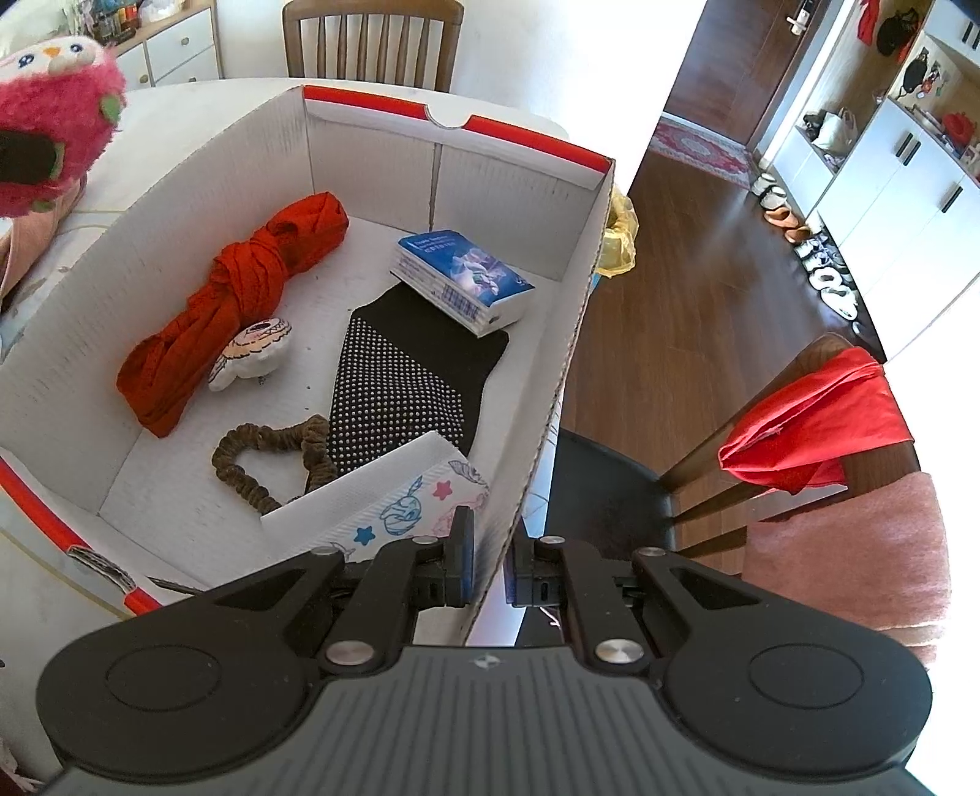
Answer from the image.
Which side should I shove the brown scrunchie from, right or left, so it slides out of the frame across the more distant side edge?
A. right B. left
B.
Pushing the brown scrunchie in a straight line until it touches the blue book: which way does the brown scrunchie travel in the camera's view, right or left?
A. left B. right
B.
